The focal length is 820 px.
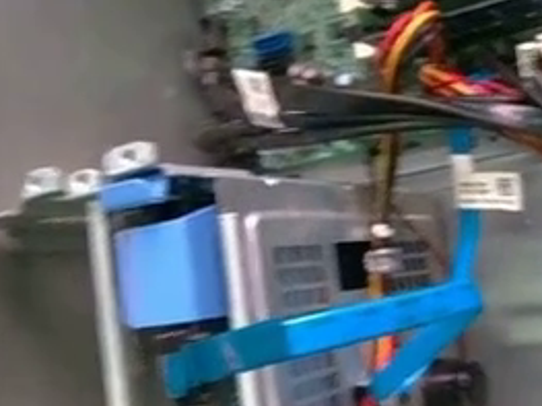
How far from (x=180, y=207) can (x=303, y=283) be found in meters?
0.045

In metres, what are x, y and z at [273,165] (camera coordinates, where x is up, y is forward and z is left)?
(0.016, 0.361, -0.002)

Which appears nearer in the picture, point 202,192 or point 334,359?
point 202,192

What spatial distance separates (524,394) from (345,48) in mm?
160

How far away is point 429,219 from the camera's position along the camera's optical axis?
317 millimetres

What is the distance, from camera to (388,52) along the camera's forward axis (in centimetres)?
26.2

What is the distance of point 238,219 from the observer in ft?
0.716

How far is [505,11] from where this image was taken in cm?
28.4

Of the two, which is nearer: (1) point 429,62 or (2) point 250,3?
(1) point 429,62

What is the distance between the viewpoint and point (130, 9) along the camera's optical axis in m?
0.352

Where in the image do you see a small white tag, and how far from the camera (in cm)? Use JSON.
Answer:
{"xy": [489, 188], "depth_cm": 26.7}

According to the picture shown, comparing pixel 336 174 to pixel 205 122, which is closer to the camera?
pixel 336 174

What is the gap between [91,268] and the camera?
0.310 meters

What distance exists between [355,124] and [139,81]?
0.118 m

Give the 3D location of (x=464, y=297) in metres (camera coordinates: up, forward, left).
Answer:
(-0.023, 0.194, -0.047)

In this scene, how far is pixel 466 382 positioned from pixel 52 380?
0.476 feet

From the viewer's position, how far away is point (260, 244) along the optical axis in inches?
8.92

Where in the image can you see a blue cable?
(312, 339)

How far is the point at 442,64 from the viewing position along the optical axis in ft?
0.935
